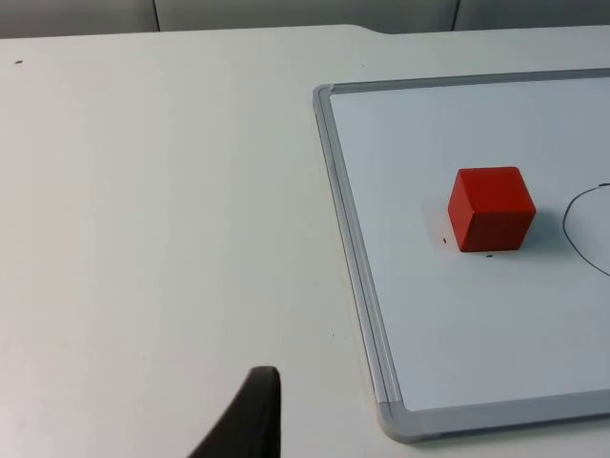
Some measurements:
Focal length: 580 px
- What gripper opening do I need for the red cube in inches? Round it. Reply in plain English.
- Width-wise, the red cube comes in at 3 inches.
